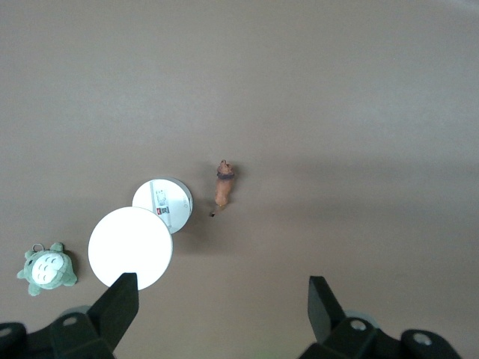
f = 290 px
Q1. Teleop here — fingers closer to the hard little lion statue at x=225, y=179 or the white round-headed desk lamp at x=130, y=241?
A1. white round-headed desk lamp

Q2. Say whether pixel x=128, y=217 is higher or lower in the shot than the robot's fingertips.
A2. higher

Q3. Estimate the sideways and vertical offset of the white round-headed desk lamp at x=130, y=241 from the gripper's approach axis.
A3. 147 mm to the left, then 42 mm down

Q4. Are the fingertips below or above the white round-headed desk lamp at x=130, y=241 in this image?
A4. below

